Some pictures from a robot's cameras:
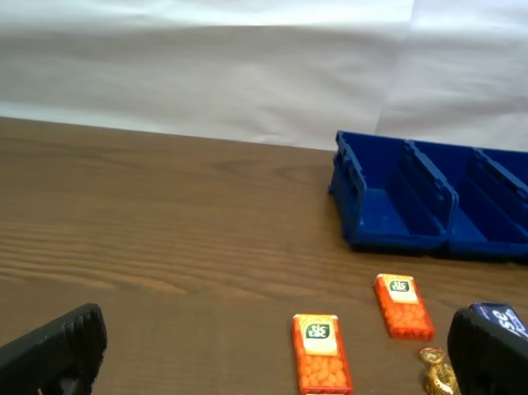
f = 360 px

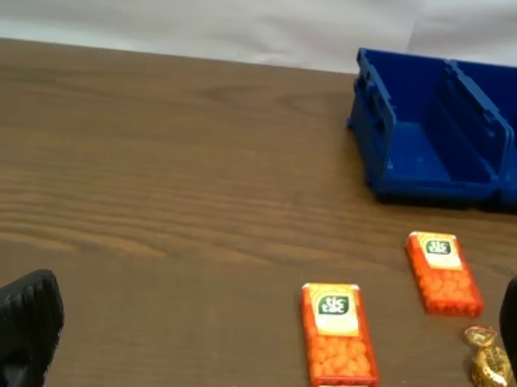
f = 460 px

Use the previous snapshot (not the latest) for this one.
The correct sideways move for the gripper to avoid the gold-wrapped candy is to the left.
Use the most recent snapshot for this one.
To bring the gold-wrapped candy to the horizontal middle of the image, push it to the left.
